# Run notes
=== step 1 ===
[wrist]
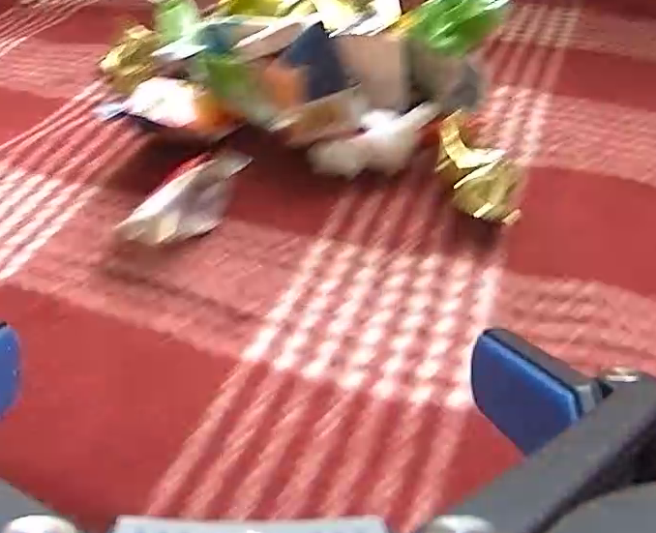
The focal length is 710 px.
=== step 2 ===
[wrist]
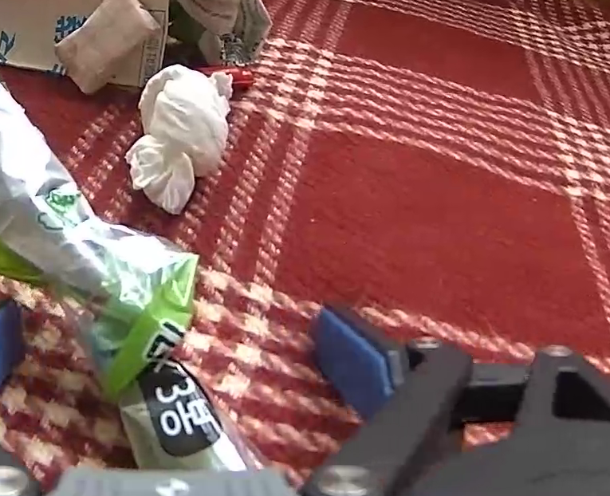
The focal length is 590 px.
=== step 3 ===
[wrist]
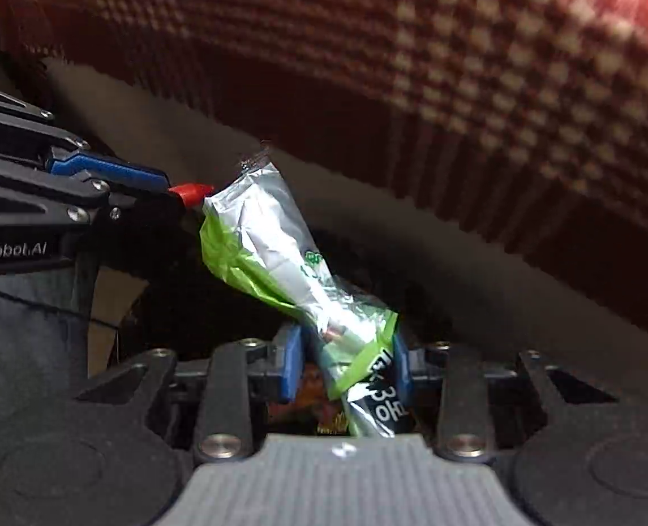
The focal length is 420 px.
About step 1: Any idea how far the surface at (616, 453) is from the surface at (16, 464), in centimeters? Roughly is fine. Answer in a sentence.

The segment joining the surface at (616, 453) and the surface at (16, 464) has a length of 22 centimeters.

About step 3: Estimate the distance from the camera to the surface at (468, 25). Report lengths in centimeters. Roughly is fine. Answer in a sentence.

The estimated depth of the surface at (468, 25) from the camera is 11 centimeters.

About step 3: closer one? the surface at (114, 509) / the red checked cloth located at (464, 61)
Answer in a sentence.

Between the red checked cloth located at (464, 61) and the surface at (114, 509), the nearer to the camera turns out to be the surface at (114, 509).

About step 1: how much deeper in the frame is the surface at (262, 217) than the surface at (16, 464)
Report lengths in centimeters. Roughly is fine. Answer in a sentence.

Behind the surface at (16, 464), at a greater camera distance, sits the surface at (262, 217), by 11 centimeters.

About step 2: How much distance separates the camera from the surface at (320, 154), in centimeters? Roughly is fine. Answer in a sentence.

The image puts the surface at (320, 154) at a depth of 23 centimeters.

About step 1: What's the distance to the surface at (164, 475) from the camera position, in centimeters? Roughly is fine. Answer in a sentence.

The range from the camera to the surface at (164, 475) is 23 centimeters.

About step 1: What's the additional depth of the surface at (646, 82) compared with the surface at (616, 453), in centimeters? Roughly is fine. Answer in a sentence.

The camera's distance to the surface at (646, 82) is greater than its distance to the surface at (616, 453) by 35 centimeters.

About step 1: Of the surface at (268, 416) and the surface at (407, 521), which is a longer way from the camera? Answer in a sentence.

Of the surface at (268, 416) and the surface at (407, 521), the camera is farther from the surface at (268, 416).

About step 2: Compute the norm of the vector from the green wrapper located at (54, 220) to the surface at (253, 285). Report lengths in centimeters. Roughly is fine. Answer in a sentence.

The distance from the green wrapper located at (54, 220) to the surface at (253, 285) is 7 centimeters.

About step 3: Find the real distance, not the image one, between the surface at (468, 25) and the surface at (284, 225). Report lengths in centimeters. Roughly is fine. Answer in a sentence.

As the crow flies, the surface at (468, 25) to the surface at (284, 225) is 9 centimeters.

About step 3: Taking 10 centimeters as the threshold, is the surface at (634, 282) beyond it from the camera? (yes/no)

Yes

